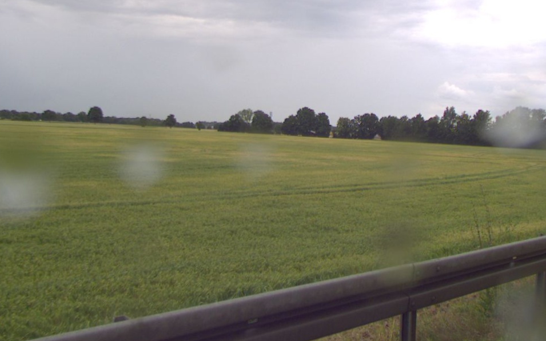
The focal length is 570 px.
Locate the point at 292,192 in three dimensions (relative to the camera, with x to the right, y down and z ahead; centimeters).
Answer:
(95, 100, 2766)

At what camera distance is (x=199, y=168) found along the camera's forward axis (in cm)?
4197

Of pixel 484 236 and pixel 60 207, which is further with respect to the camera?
pixel 60 207

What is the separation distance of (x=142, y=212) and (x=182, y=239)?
4.95 metres

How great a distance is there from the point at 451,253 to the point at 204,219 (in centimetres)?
759

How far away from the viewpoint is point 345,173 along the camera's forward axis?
139ft

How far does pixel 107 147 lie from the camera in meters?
63.7

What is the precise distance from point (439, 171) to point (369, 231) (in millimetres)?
35684

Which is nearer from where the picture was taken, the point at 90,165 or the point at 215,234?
the point at 215,234

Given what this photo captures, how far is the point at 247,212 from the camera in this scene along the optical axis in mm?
20117

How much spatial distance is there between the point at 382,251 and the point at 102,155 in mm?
40242

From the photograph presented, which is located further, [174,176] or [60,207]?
[174,176]

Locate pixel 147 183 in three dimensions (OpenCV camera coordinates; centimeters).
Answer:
(-653, 62, 2967)

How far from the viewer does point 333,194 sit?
2784 cm

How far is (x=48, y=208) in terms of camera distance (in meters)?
19.4

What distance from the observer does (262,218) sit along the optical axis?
1899 centimetres

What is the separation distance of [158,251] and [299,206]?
387 inches

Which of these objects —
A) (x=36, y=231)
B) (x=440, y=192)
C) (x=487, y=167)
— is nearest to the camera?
(x=36, y=231)

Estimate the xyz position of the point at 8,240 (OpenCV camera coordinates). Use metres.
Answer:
(-6.46, 1.63, 14.08)

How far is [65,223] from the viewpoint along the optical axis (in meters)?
16.6

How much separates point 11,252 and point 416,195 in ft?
69.5

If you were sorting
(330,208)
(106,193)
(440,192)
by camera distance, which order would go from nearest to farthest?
(330,208)
(106,193)
(440,192)

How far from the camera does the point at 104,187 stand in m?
26.4
